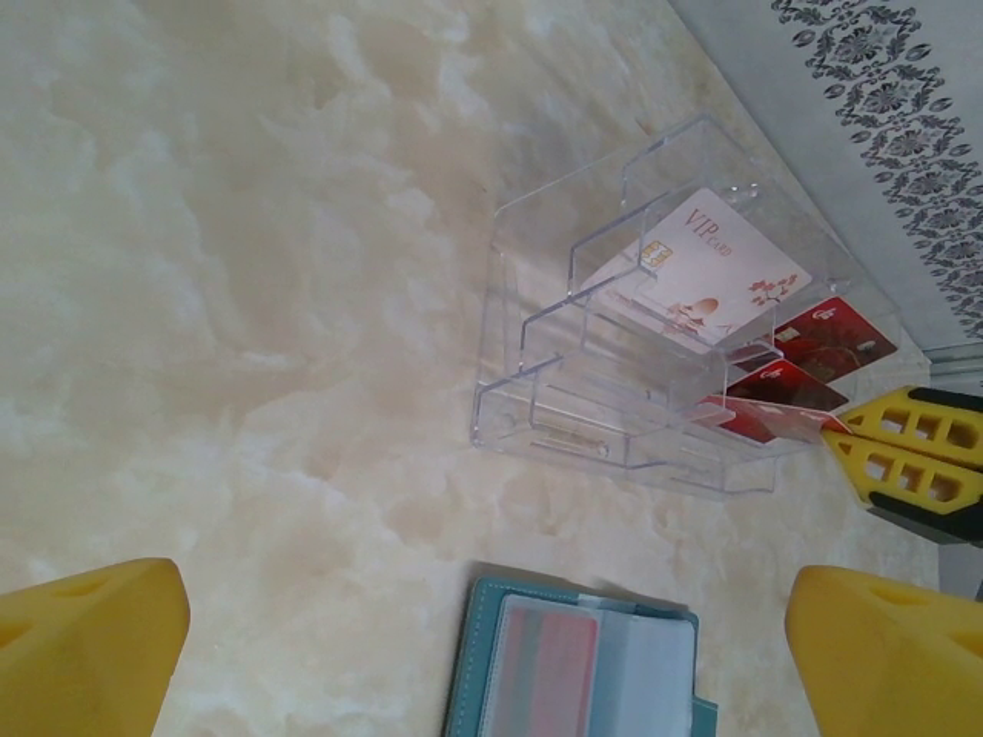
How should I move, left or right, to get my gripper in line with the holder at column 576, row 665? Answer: Going by the photo, right.
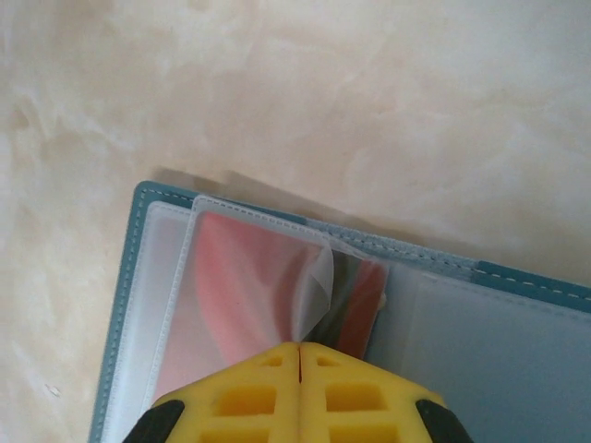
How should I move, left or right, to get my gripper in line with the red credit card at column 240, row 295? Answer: Going by the photo, left.
